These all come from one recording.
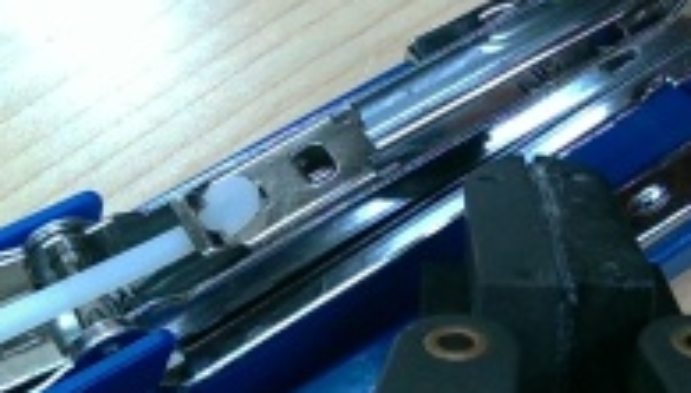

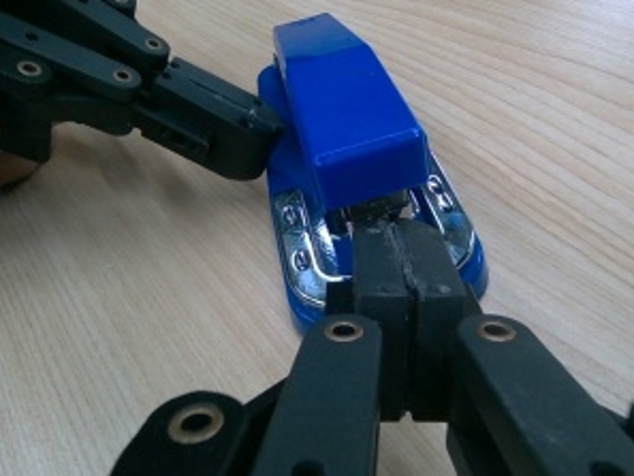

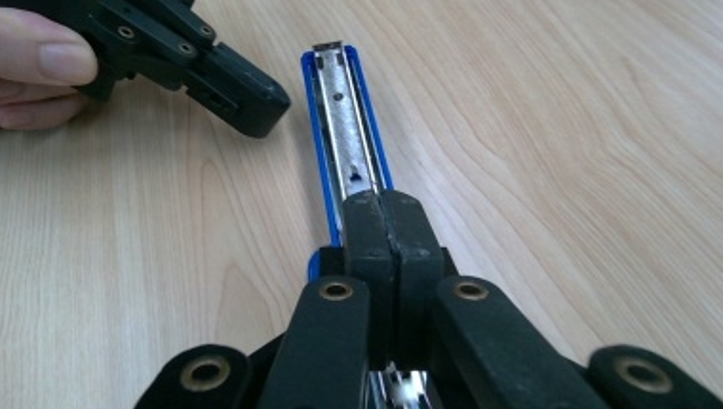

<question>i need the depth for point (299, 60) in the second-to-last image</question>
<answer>Its depth is about 15.0 cm.</answer>
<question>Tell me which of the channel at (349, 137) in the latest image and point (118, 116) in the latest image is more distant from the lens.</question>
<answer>Point (118, 116) in the latest image, by depth.</answer>
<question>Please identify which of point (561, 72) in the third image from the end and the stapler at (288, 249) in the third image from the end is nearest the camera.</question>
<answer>The stapler at (288, 249) in the third image from the end is nearer.</answer>
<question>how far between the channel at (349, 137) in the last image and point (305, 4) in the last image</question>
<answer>Roughly 14.7 cm in a straight line.</answer>
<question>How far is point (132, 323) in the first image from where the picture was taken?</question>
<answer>Estimated at 9.2 cm.</answer>
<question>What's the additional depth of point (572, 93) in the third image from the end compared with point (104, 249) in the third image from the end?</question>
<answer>Around 2.5 cm, I think.</answer>
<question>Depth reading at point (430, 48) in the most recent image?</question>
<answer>Its depth is about 23.7 cm.</answer>
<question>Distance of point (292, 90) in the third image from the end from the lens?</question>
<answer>It's about 15.1 cm away.</answer>
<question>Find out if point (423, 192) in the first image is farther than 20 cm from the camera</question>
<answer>no</answer>
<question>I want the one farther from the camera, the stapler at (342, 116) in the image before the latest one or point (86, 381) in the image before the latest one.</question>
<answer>The farther one is point (86, 381) in the image before the latest one.</answer>
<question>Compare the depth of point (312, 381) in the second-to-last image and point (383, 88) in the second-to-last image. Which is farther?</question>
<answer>It would be point (383, 88) in the second-to-last image.</answer>
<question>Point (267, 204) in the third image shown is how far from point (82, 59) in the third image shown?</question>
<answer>Roughly 8.8 cm.</answer>
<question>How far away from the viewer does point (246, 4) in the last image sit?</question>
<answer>Approximately 26.1 cm.</answer>
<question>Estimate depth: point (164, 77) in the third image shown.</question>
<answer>The depth is 16.1 cm.</answer>
